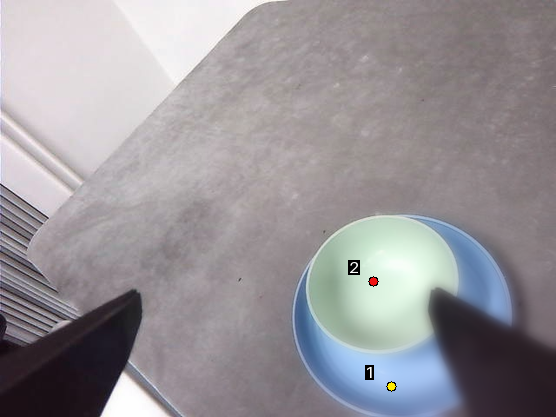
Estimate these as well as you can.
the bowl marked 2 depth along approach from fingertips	10 inches.
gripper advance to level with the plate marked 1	6 inches.
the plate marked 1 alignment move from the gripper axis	4 inches right; 8 inches down.
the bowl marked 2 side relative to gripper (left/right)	Right.
